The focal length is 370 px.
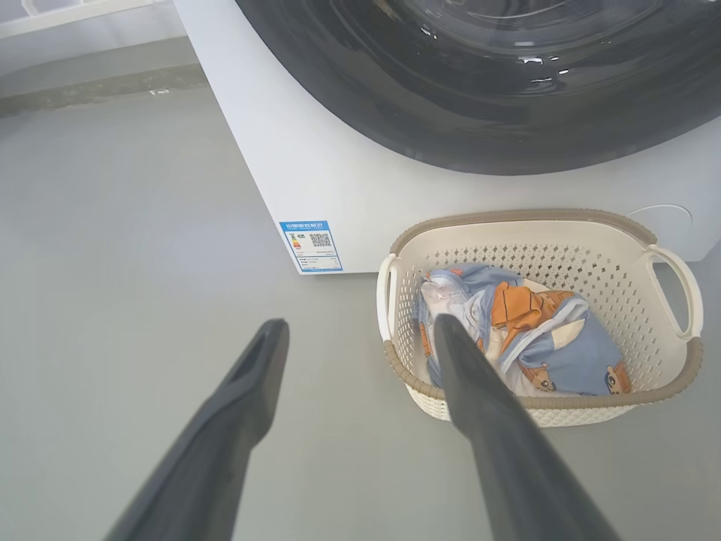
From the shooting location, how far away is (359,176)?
16.48 inches

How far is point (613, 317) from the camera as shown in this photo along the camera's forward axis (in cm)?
43.0

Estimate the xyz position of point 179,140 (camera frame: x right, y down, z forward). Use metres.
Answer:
(-0.451, -0.323, 0.906)

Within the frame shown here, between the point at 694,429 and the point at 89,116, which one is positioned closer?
the point at 694,429

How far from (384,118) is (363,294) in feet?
1.001

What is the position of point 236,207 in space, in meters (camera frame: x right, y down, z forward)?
(-0.248, -0.124, 0.728)

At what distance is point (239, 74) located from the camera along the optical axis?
333 millimetres

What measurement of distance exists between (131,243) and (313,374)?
0.476 metres

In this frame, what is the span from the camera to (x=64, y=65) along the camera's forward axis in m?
1.134

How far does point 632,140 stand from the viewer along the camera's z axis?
0.984 ft

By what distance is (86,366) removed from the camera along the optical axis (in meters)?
0.560

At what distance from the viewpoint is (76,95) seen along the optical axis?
3.469 ft

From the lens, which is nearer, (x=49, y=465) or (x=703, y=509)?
(x=703, y=509)

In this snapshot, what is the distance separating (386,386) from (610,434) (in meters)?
0.259

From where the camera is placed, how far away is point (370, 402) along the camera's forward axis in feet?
1.536

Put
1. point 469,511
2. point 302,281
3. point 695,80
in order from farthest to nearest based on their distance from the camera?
point 302,281, point 469,511, point 695,80

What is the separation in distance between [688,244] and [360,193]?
436mm

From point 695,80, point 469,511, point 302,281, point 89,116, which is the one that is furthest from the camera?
point 89,116

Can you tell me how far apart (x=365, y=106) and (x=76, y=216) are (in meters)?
0.773

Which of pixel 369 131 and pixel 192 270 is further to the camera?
pixel 192 270

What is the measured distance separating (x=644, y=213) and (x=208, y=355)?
0.609 m

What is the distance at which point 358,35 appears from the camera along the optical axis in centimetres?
26.9

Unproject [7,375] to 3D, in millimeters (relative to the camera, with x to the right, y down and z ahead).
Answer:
(-557, 165, 568)
